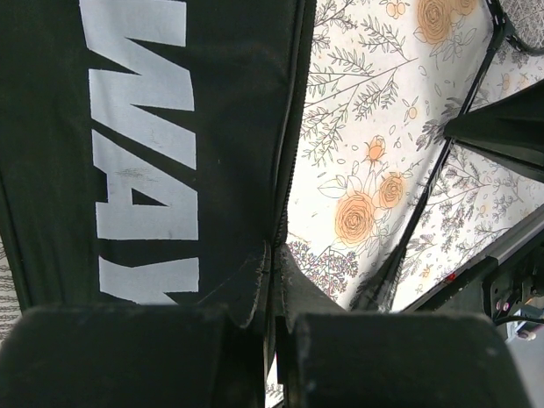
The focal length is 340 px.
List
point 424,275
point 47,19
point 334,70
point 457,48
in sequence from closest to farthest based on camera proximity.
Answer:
point 47,19
point 334,70
point 457,48
point 424,275

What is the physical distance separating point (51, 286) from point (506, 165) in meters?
0.32

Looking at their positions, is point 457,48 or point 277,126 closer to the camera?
point 277,126

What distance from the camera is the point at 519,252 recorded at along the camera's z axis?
1.273ft

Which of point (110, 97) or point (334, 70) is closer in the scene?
point (110, 97)

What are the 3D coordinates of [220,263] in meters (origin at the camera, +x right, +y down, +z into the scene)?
(-0.030, 0.035, 0.201)

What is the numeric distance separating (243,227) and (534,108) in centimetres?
21.9

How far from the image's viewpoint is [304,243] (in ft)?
0.79

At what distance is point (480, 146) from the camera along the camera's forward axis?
260 mm

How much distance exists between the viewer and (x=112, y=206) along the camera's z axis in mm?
176

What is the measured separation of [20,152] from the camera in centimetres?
15.4

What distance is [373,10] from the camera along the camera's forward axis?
0.769 feet

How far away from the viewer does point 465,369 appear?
1.16 inches

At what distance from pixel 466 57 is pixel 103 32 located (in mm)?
283

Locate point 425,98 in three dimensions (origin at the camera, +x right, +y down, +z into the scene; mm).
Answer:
(124, -85, 274)

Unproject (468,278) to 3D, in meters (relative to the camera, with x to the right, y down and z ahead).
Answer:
(0.208, 0.079, 0.355)

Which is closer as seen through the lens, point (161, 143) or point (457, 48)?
point (161, 143)

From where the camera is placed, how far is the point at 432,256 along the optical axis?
1.035 feet

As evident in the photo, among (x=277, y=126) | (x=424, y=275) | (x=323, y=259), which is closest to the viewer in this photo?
(x=277, y=126)

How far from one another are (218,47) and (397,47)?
0.14 m

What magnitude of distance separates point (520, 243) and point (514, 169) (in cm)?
18.1

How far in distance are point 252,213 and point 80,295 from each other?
10.1cm

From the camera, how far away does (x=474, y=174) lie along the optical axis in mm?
325
